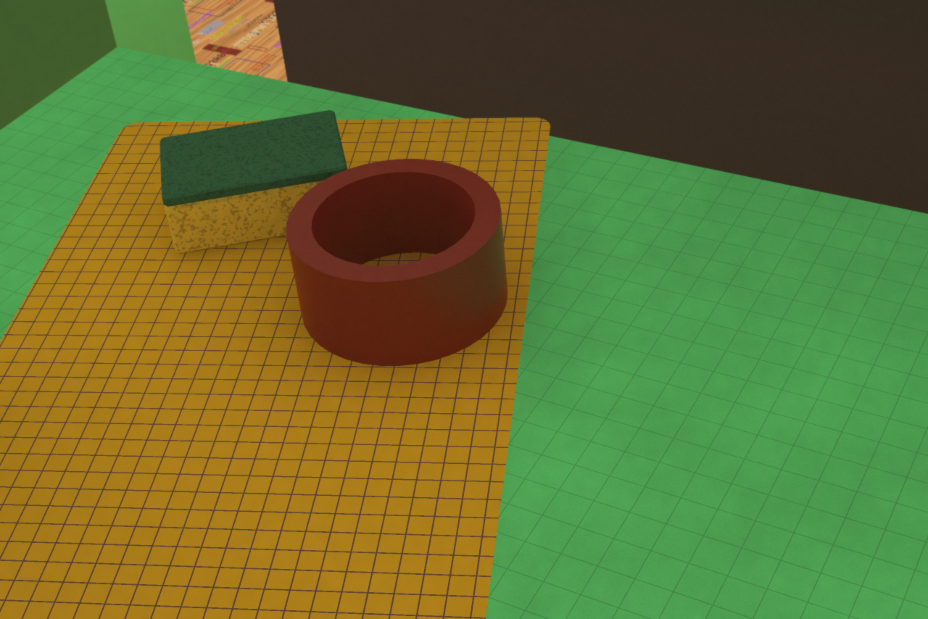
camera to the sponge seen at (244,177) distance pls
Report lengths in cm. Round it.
73 centimeters
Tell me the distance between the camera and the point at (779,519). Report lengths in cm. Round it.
57 centimeters
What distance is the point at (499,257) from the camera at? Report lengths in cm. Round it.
67 centimeters
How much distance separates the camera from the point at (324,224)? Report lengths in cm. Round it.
69 centimeters
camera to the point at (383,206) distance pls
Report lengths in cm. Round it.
71 centimeters
